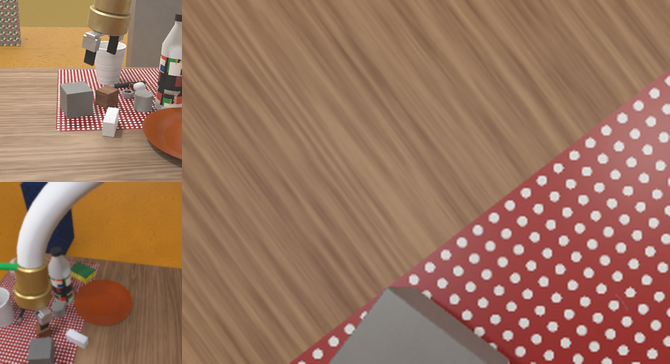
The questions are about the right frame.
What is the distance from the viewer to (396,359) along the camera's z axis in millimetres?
217

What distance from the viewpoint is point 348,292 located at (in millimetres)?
282

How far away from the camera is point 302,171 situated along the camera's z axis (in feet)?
0.97

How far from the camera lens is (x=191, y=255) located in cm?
29.8

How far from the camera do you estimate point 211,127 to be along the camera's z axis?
30.8 centimetres

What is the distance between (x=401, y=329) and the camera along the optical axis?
0.718 feet
